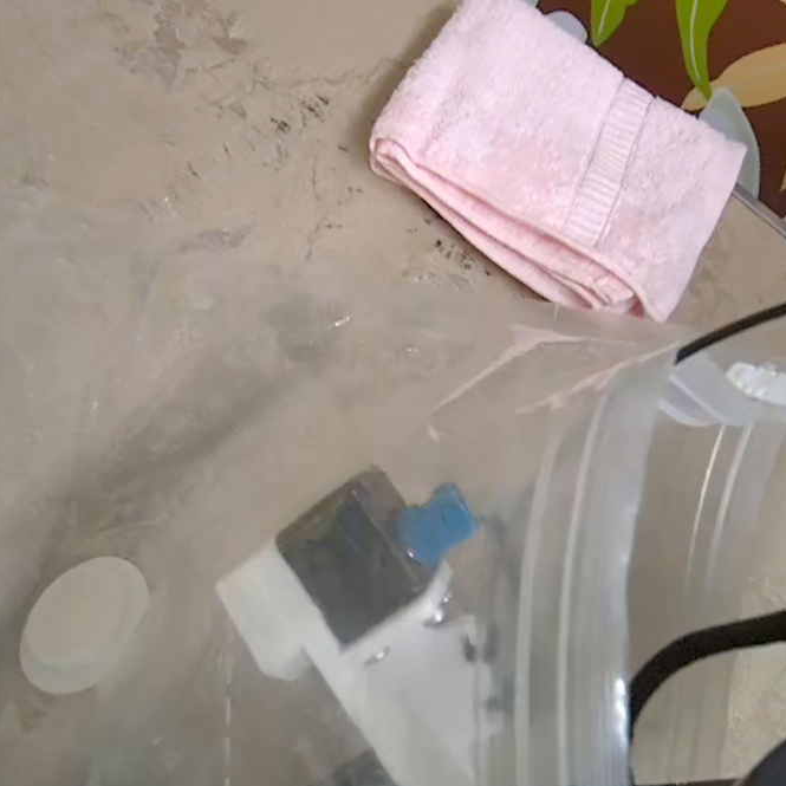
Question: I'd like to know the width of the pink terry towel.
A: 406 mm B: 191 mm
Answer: B

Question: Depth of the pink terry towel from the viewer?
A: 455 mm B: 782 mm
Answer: A

